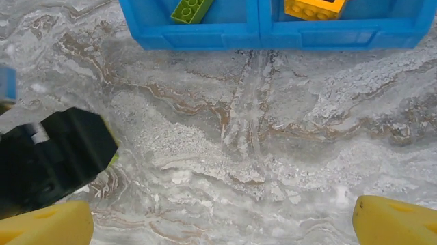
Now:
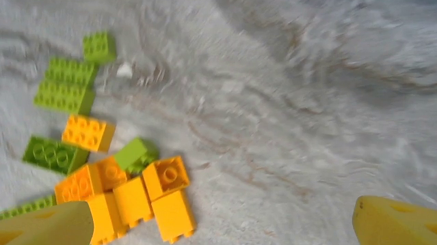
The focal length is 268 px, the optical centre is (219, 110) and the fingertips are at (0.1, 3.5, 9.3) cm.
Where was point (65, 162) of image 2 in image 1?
out of view
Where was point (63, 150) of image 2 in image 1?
out of view
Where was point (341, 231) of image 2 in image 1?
out of view
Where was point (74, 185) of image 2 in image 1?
out of view
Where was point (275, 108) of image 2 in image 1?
[223, 188]
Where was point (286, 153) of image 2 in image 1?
[244, 229]
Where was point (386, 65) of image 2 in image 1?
[308, 120]
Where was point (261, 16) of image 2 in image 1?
[190, 102]
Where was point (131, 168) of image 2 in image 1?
out of view
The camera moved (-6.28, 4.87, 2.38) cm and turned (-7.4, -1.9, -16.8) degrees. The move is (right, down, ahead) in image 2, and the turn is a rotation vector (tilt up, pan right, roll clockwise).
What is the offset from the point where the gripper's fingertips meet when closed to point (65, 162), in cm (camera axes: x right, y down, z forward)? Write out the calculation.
Same point in image 1: out of view, so can't triangulate
Estimated depth ≈ 28.1 cm
Right of the camera ≈ -16.4 cm
Down from the camera ≈ 5.5 cm
From the fingertips = (right, down, depth) − fingertips = (-16.4, 5.5, 28.1) − (0.1, 3.5, 9.3) = (-16.5, 2.0, 18.8) cm
Between the fingers? no
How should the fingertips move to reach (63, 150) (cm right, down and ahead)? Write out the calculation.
Same point in image 1: out of view, so can't triangulate
Estimated depth ≈ 29.1 cm
Right of the camera ≈ -17.1 cm
Down from the camera ≈ 4.4 cm
From the fingertips = (right, down, depth) − fingertips = (-17.1, 4.4, 29.1) − (0.1, 3.5, 9.3) = (-17.2, 0.9, 19.8) cm
Between the fingers? no
